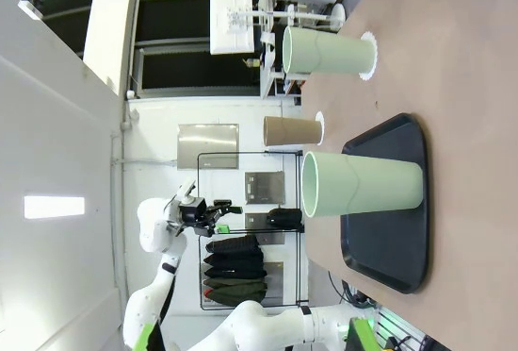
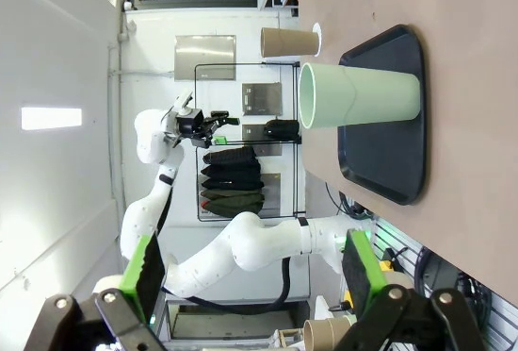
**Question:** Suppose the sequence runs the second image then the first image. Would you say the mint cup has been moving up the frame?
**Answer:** no

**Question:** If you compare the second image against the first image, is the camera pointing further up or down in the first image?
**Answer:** up

